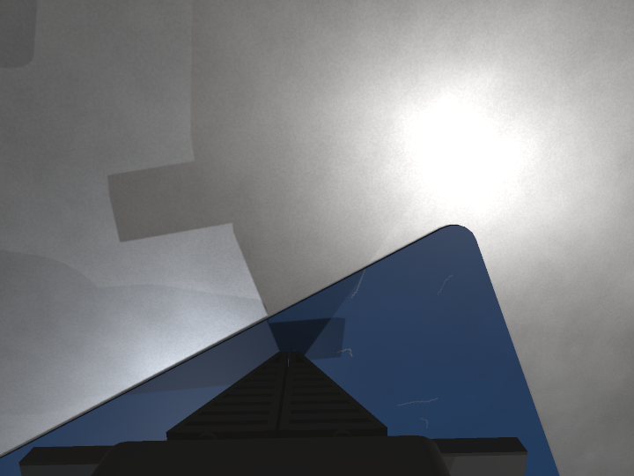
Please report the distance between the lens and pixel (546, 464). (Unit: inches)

Close to 7.8 in.

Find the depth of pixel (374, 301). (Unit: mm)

149 mm from the camera.

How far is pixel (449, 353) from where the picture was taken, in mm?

I'd estimate 163 mm.

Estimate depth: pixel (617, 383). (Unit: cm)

The camera is 18.7 cm from pixel (617, 383).

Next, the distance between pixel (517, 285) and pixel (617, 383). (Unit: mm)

About 93 mm.

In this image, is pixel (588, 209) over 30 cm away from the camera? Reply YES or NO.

NO

